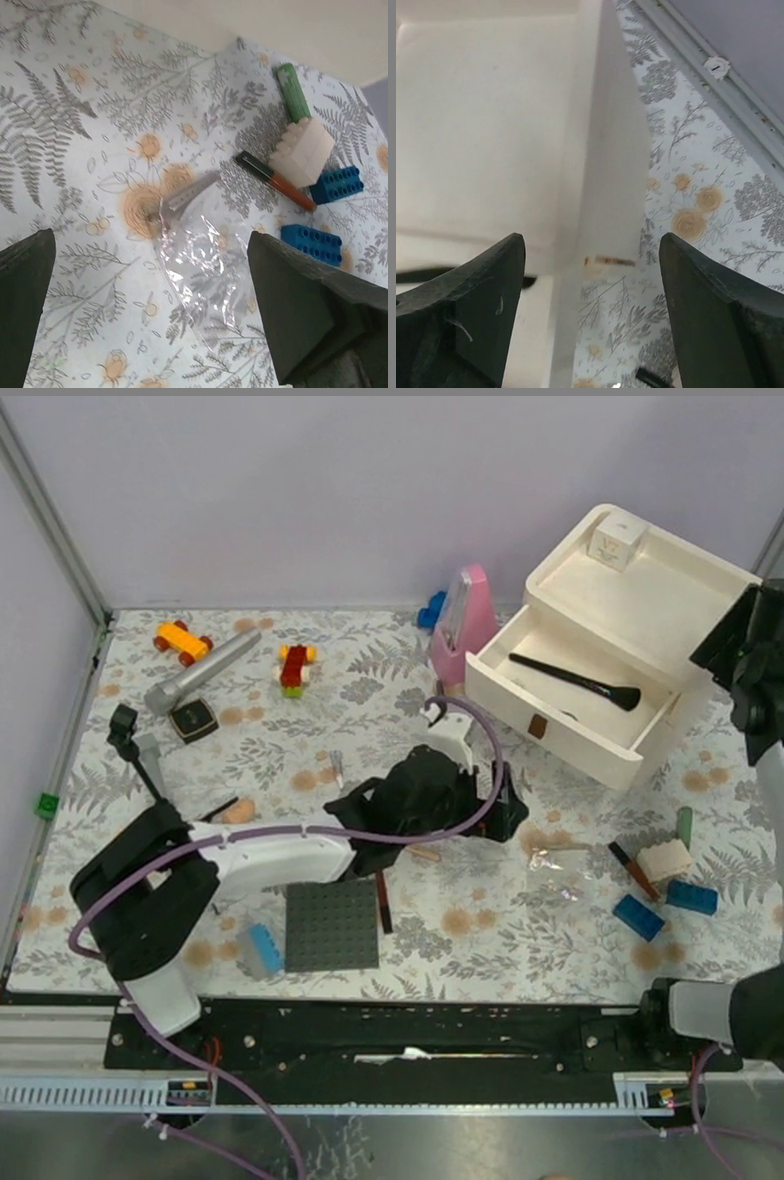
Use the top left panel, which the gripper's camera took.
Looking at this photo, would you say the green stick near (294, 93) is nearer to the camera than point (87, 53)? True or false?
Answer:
false
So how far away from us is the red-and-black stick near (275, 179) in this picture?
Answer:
around 35.5 cm
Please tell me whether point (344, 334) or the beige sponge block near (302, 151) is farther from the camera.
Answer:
the beige sponge block near (302, 151)
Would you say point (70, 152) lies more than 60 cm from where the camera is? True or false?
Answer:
false
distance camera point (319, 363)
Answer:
around 8.9 cm
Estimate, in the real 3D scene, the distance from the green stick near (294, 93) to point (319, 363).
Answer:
around 34.8 cm
